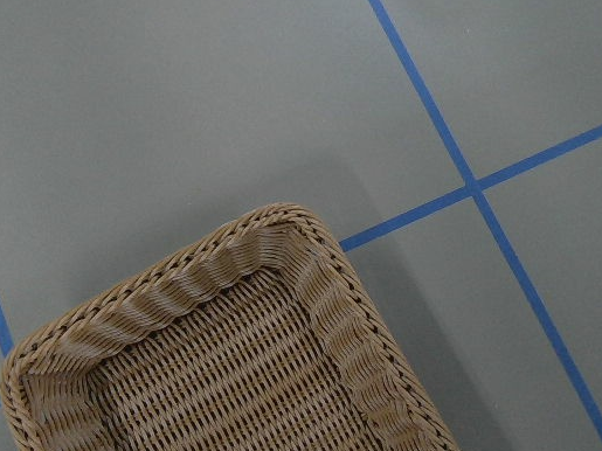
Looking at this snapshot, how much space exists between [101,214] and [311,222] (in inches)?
7.22

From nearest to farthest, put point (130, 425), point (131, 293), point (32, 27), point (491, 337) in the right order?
1. point (131, 293)
2. point (130, 425)
3. point (491, 337)
4. point (32, 27)

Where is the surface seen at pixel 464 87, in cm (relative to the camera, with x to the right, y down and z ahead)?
(14.8, -12.5, 48.9)

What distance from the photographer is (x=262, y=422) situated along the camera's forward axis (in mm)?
411

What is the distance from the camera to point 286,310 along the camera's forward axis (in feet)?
1.406

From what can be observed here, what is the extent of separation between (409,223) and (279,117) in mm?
145

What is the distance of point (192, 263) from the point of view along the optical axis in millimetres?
377

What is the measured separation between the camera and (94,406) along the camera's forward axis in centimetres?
40.6

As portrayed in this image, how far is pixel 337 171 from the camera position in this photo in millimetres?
466

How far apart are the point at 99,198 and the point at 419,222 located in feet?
0.880

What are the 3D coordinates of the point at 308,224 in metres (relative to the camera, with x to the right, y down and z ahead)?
(0.005, 0.000, 0.386)

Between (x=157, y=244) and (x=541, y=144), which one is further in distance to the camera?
(x=541, y=144)

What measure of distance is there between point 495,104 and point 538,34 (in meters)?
0.085

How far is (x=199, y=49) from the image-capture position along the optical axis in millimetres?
482

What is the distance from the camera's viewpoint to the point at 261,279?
1.415 ft

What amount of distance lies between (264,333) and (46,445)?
16.6 centimetres

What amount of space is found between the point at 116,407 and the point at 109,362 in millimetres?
33

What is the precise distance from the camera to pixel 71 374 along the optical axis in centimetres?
39.6

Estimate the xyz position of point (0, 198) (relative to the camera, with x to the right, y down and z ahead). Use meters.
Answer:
(-0.248, -0.023, 0.445)

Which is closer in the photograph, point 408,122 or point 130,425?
point 130,425

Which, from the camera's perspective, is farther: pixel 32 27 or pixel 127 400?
pixel 32 27

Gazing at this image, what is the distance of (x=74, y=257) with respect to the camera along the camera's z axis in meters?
0.438

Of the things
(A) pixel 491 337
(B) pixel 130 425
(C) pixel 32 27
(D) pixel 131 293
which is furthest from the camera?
(C) pixel 32 27
